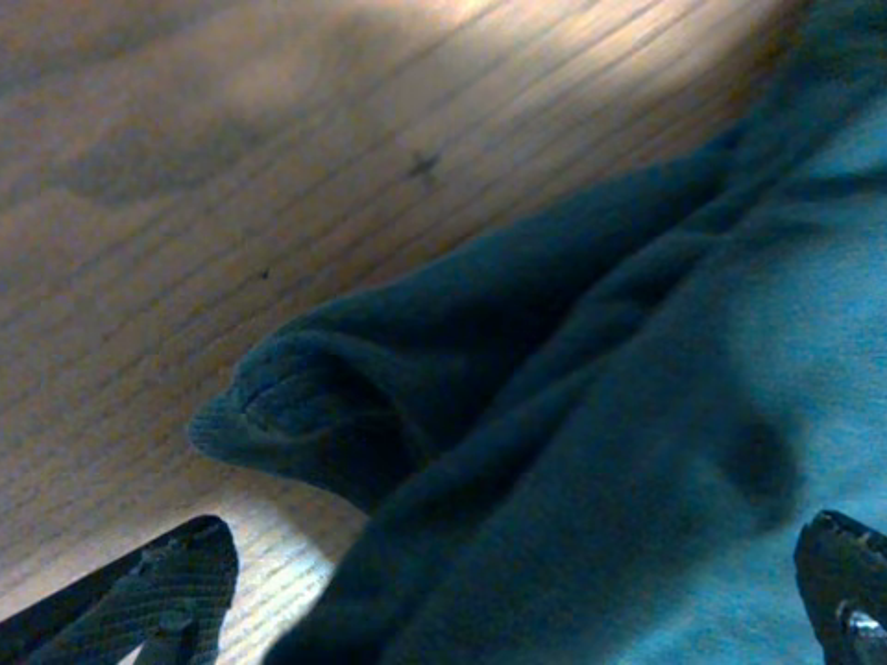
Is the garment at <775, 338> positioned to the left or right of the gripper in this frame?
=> right
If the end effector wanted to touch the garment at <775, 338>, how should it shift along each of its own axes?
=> 3.8 cm to the right, 3.3 cm up and 0.7 cm forward
